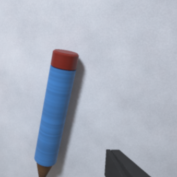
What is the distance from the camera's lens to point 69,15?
143 mm

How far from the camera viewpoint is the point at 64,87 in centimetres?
14.0

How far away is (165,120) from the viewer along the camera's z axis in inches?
6.03

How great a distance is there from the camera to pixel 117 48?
0.476 feet

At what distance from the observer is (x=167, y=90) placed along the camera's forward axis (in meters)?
0.148

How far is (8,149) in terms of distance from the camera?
17.8 cm
